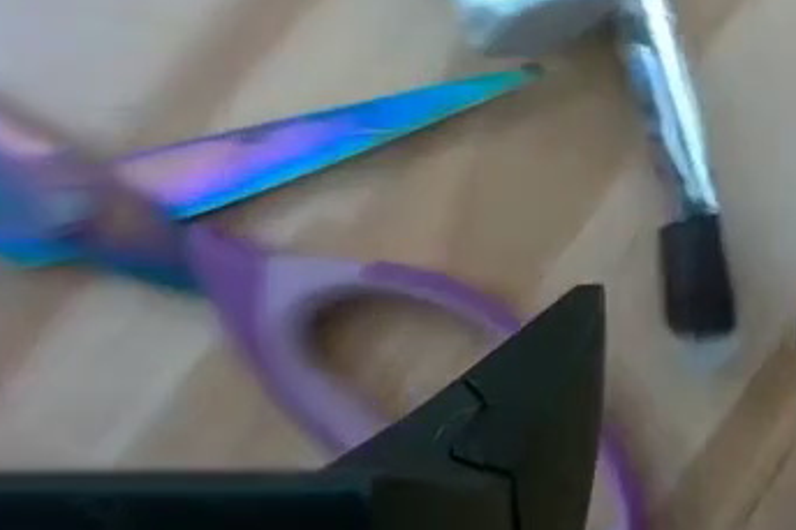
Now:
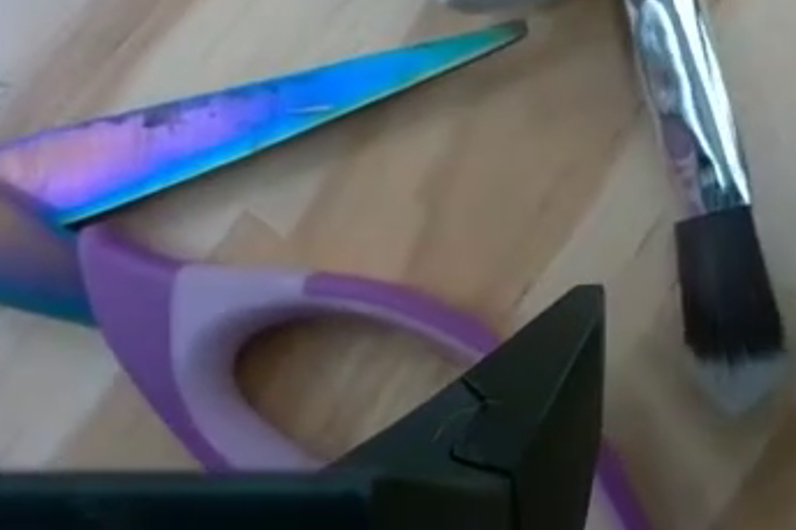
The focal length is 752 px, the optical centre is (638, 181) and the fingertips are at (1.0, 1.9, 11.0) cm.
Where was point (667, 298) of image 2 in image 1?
[651, 286]
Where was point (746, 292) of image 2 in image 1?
[712, 283]
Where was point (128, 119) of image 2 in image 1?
[228, 137]
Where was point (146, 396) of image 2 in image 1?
[239, 358]
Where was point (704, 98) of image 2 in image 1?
[681, 125]
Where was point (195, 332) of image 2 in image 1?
[278, 307]
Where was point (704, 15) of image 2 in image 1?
[685, 56]
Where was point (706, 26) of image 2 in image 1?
[686, 65]
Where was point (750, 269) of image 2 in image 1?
[716, 265]
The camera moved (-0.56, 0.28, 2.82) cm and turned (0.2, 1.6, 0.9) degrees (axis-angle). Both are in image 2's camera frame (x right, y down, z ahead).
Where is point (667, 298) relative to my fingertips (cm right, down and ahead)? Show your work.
In image 1: (651, 286)
Lens distortion: small
With the camera's turn undone = (651, 286) rotated by (-0.2, -1.6, -0.9) degrees = (632, 289)
Disparity in x = 632 - 667 = -35 px
Pixels from centre = 632 - 638 = -6 px
Depth = (focal length * move right - pixels from centre * move ahead) / disparity = (752 * (-0.56) - (-6) * 2.82) / (-35) = (-421.12 - (-16.92)) / (-35) = -404.2 / (-35) = 11.5 cm
Right of the camera = (x - centre x) * depth / focal length = (667 - 638) * 11.5 / 752 = 0.4 cm
Down from the camera = (y - centre y) * depth / focal length = (298 - 181) * 11.5 / 752 = 1.8 cm
From the fingertips = (right, down, depth) - fingertips = (0.4, 1.8, 11.5) - (1.0, 1.9, 11.0) = (-0.6, -0.1, 0.5) cm
Between the fingers? maybe
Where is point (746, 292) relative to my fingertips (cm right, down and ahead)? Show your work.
In image 1: (712, 283)
Lens distortion: small
With the camera's turn undone = (712, 283) rotated by (-0.2, -1.6, -0.9) degrees = (692, 284)
Disparity in x = 692 - 746 = -54 px
Pixels from centre = 692 - 638 = 54 px
Depth = (focal length * move right - pixels from centre * move ahead) / disparity = (752 * (-0.56) - 54 * 2.82) / (-54) = (-421.12 - 152.28) / (-54) = -573.4 / (-54) = 10.6 cm
Right of the camera = (x - centre x) * depth / focal length = (746 - 638) * 10.6 / 752 = 1.5 cm
Down from the camera = (y - centre y) * depth / focal length = (292 - 181) * 10.6 / 752 = 1.6 cm
From the fingertips = (right, down, depth) - fingertips = (1.5, 1.6, 10.6) - (1.0, 1.9, 11.0) = (0.5, -0.3, -0.4) cm
Between the fingers? yes
